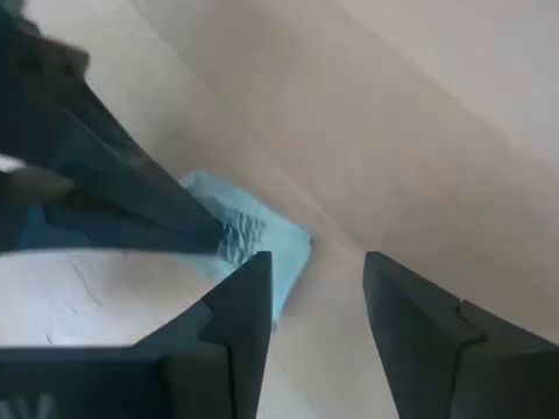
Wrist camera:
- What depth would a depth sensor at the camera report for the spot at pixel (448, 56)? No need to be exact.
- It's roughly 104 mm from the lens.
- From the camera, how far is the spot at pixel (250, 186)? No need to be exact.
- 132 mm, roughly.
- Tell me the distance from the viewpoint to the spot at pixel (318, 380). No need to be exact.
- 120 mm, roughly.
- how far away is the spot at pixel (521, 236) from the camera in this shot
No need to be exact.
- Close to 96 mm.
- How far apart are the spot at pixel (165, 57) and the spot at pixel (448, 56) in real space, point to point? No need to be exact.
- Around 105 mm.
